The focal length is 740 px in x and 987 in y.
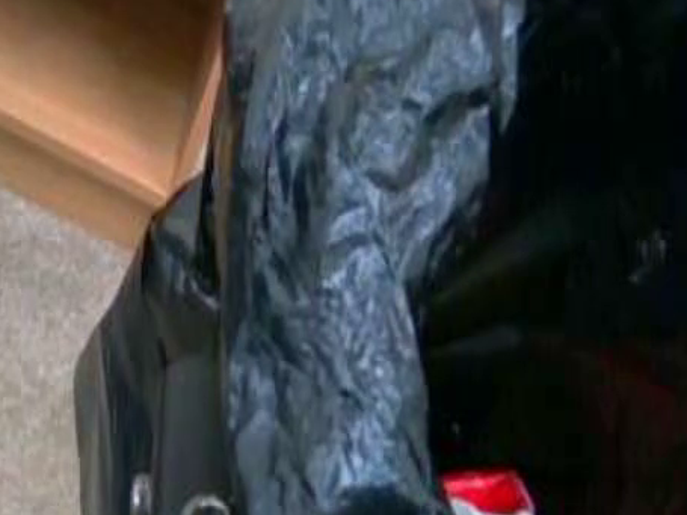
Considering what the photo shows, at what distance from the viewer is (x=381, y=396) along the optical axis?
0.095 m

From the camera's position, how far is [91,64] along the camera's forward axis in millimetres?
689

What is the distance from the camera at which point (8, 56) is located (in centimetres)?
63.3

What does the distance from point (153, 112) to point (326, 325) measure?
632 millimetres

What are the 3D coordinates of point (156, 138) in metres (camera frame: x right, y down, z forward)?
(-0.172, -0.083, 0.671)

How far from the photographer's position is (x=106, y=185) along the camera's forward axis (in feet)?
2.101

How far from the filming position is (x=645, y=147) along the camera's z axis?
8.00 inches

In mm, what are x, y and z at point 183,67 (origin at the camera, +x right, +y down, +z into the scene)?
(-167, -148, 765)

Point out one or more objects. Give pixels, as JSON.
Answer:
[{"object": "trash bin", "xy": [355, 260]}]

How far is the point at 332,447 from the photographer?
0.091 meters

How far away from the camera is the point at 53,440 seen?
1.692ft

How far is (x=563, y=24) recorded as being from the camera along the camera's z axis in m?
0.174
